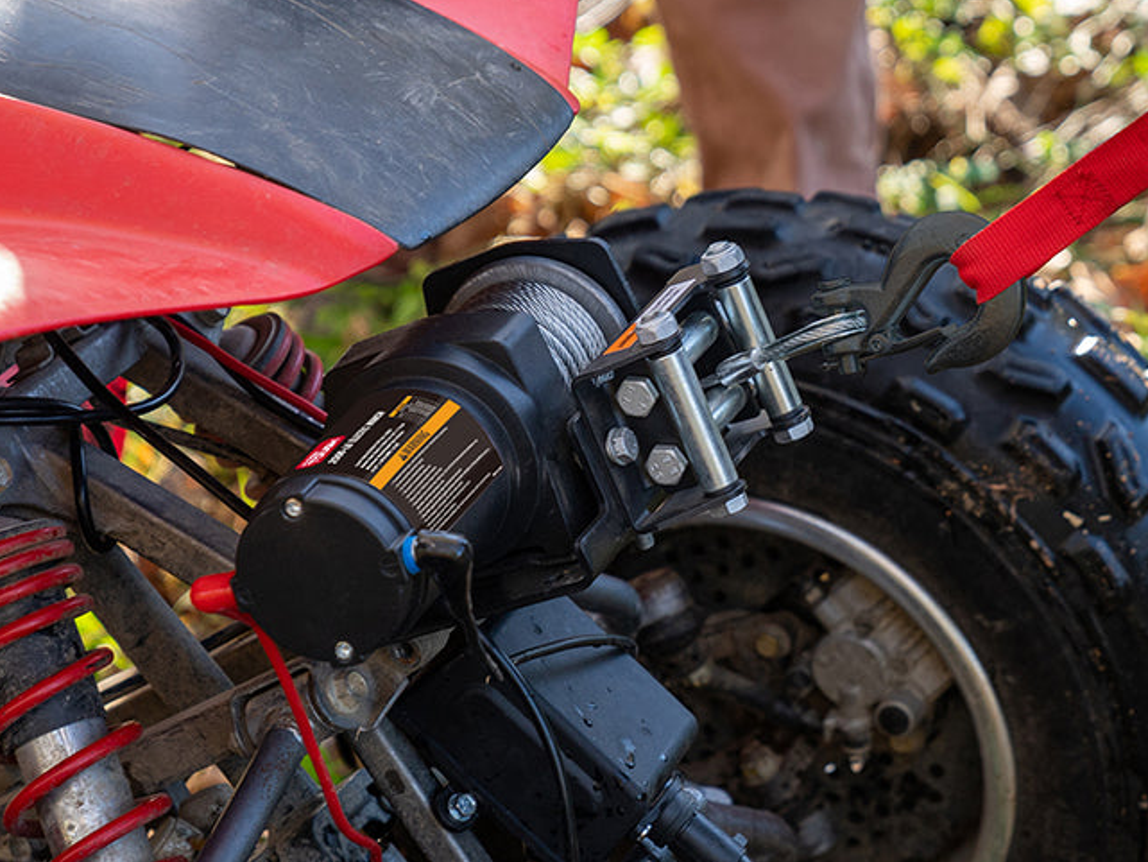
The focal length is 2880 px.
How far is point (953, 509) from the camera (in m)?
1.54
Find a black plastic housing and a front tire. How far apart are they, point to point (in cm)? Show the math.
Black plastic housing: at (582, 726), depth ≈ 139.5 cm
Front tire: at (1025, 730), depth ≈ 156.2 cm
Gap across the image ≈ 22.9 cm
Depth gap = 156.2 - 139.5 = 16.7 cm
Distance = sqrt(gap across the image^2 + depth gap^2) = sqrt(22.9^2 + 16.7^2) = 28.3 cm
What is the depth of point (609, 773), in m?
1.39
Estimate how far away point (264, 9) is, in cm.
136.9
